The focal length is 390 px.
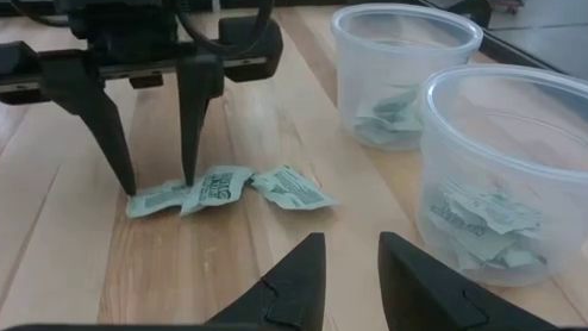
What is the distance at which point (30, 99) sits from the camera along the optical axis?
272 mm

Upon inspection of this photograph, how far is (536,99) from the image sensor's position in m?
0.21

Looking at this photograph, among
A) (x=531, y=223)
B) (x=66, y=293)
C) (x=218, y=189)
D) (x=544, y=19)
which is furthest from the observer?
(x=544, y=19)

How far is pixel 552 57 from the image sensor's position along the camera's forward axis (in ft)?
9.14

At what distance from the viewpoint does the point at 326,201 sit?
0.816 ft

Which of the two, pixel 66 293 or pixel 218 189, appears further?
pixel 218 189

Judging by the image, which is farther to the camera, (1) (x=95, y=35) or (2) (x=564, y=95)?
(1) (x=95, y=35)

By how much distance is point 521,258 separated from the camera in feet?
0.59

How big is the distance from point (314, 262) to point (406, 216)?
0.17m

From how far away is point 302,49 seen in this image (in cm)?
48.8

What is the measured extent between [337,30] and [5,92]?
0.21 meters

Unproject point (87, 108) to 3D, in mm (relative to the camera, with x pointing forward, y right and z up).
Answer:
(241, -123, 33)

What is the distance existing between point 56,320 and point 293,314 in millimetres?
175

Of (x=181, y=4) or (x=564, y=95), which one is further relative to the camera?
(x=181, y=4)

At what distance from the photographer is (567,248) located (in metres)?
0.17

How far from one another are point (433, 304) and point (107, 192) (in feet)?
0.81

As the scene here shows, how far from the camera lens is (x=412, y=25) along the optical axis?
316mm

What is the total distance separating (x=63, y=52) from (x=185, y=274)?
0.15 meters

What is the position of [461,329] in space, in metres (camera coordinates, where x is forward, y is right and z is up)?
(0.058, 0.026, -0.025)

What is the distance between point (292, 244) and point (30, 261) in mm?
142

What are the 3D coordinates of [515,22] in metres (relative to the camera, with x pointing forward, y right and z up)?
(3.352, 1.948, 1.257)

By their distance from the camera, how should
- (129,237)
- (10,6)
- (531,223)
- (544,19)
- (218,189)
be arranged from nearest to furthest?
(531,223) → (129,237) → (218,189) → (10,6) → (544,19)

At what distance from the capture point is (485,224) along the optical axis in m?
0.18
